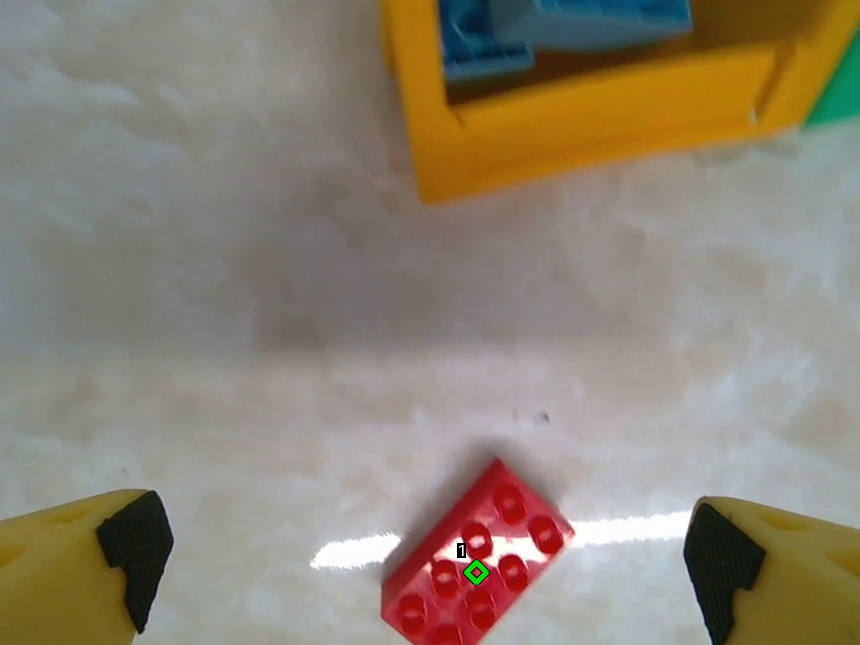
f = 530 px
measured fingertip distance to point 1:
9 centimetres
